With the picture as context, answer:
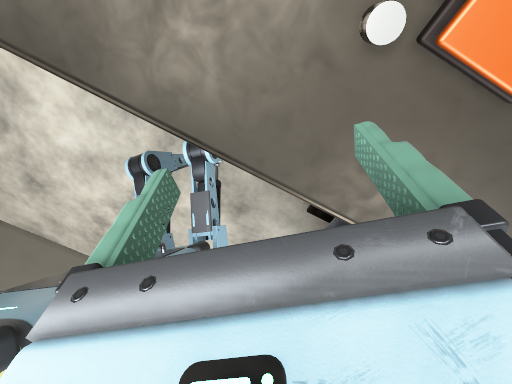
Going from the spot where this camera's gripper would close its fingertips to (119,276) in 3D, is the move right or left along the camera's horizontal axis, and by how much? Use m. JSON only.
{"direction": "left", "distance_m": 0.041}

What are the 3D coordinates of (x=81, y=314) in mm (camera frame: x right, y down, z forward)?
(-44, 31, 63)

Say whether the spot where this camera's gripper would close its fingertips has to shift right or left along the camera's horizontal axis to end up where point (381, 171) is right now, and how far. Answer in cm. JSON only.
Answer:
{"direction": "right", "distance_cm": 5.3}

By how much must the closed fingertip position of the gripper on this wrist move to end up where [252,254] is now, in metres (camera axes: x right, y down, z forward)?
(-0.003, 0.035, -0.087)

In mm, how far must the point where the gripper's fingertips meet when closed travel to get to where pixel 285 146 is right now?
276

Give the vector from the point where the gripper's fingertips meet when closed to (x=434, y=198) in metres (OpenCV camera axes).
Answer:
(0.055, 0.021, -0.071)

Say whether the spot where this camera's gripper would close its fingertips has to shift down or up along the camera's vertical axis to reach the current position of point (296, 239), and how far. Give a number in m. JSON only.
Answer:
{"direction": "down", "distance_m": 0.031}

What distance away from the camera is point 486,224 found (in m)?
0.07

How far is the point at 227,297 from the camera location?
57 mm

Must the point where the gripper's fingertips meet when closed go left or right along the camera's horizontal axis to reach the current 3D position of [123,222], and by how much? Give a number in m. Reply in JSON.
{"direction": "left", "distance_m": 0.063}

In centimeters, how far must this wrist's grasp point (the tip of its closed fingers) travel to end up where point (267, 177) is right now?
30.7

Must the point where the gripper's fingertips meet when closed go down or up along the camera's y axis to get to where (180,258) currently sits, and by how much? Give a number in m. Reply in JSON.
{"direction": "down", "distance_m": 0.037}

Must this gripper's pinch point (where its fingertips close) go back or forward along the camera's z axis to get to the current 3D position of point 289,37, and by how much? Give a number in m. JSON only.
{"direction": "forward", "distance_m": 0.180}

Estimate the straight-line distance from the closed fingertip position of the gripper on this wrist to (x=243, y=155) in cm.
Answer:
29.0

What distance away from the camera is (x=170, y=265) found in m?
0.07

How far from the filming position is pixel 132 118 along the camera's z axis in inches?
49.78

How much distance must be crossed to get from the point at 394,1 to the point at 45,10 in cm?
45.7

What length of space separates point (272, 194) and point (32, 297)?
1.13 m

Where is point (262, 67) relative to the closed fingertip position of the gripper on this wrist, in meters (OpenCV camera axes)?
(0.007, -0.158, 0.204)

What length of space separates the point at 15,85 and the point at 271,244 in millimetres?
1775
